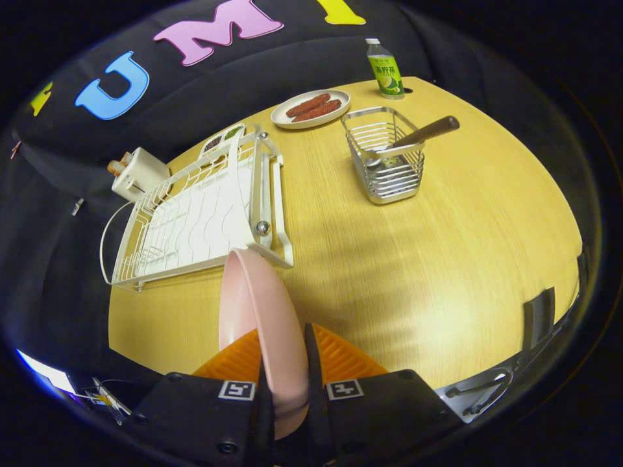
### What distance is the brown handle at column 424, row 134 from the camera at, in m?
Looks like 0.150 m.

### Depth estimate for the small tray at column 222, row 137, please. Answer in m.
That's 0.526 m.

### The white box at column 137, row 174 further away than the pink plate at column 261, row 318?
yes

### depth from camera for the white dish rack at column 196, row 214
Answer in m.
The depth is 0.396 m.

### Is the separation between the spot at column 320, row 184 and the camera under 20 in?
yes

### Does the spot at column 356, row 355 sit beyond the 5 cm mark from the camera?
yes

